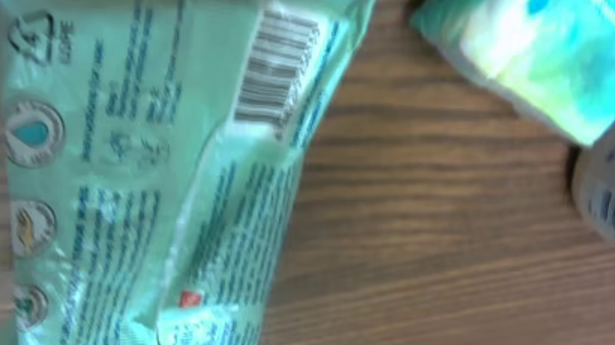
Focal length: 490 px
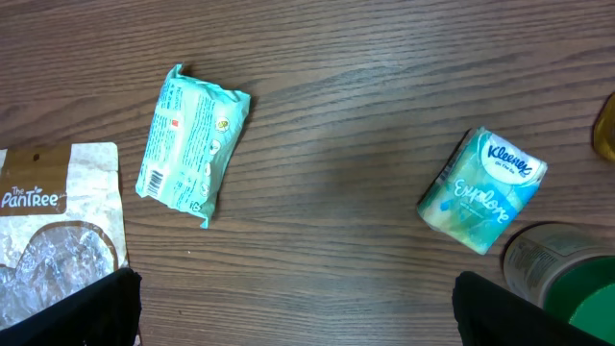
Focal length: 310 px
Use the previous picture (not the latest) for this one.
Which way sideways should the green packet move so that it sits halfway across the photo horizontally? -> Right
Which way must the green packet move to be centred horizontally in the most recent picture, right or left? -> Right
